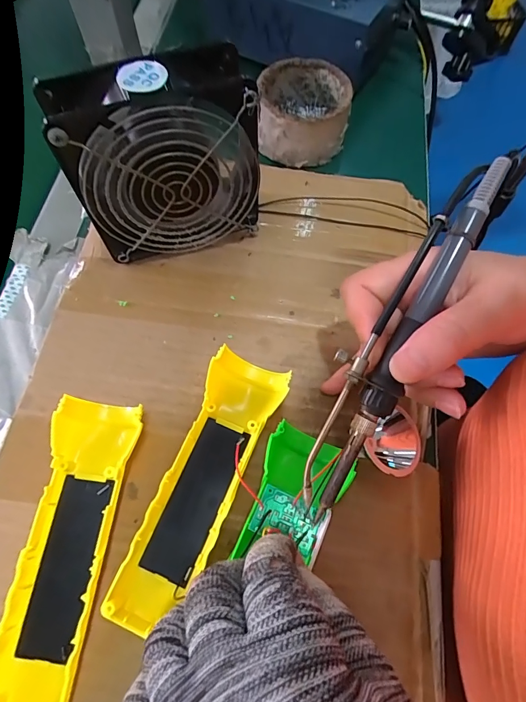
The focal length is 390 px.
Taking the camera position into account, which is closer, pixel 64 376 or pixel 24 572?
pixel 24 572

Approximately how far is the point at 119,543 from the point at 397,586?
167 mm

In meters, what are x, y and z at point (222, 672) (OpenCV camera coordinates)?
(-0.013, 0.101, 0.121)

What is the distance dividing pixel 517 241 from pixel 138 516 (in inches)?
67.81

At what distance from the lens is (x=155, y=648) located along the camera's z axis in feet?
0.482

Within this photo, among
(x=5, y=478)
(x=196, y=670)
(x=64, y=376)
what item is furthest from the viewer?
(x=64, y=376)

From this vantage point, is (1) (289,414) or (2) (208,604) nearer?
(2) (208,604)

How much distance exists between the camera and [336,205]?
334 mm

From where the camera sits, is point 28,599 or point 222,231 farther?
point 222,231

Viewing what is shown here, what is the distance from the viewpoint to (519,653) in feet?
0.514

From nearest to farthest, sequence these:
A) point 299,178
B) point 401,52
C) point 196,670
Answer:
point 196,670 → point 299,178 → point 401,52

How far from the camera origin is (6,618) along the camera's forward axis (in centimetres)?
20.0

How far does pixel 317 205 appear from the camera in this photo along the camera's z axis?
33.5 centimetres

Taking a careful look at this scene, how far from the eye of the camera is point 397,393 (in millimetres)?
199

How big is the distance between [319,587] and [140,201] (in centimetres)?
24.8

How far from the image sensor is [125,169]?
23.3 cm

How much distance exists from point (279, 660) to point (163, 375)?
0.189 meters

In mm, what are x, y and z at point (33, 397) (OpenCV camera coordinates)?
(-158, 32, 266)

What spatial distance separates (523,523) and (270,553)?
12.1cm

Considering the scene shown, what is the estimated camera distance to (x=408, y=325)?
0.202 meters

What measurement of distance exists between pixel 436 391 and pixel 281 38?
1.322 feet

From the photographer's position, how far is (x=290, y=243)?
0.321 metres

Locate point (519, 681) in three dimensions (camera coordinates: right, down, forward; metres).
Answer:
(0.102, 0.132, 0.154)
